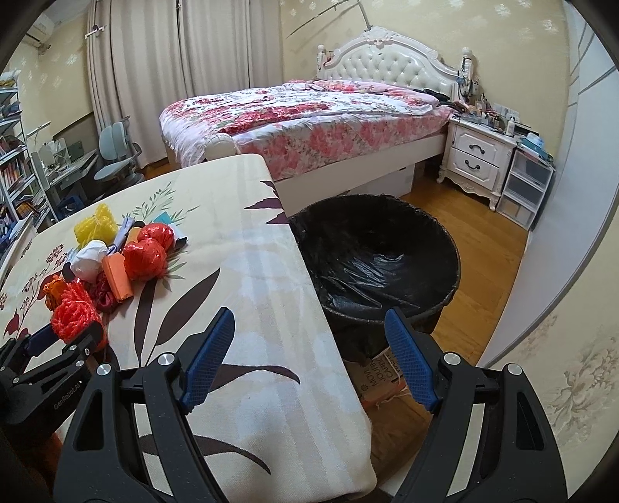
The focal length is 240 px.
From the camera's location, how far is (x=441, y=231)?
352 millimetres

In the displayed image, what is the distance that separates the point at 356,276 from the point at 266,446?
1.117ft

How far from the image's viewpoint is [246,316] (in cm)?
17.9

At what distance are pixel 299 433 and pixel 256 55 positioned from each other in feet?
11.40

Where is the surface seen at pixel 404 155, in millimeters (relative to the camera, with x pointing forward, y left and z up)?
(1234, -546, 544)

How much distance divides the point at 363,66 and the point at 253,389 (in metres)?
2.74

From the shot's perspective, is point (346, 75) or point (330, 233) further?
point (346, 75)

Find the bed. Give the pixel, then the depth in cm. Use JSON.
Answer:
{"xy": [310, 112], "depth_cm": 81.2}

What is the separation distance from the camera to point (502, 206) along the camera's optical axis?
4.302 feet

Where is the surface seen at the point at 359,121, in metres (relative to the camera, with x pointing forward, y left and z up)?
(0.887, -0.204, 0.537)

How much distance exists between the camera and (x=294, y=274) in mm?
214

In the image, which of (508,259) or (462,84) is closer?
(508,259)

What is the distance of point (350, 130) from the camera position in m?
0.88

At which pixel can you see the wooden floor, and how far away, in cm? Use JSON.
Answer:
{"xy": [484, 240], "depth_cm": 114.8}

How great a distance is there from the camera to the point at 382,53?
167.5cm

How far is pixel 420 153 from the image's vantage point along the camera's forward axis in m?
1.34

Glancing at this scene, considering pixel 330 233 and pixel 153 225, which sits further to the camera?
pixel 330 233

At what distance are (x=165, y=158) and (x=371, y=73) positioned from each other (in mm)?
2532

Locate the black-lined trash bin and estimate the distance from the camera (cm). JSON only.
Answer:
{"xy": [387, 248], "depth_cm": 45.1}

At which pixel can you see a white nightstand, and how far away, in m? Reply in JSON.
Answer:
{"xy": [478, 159], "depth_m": 1.283}

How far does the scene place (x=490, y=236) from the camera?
1170mm
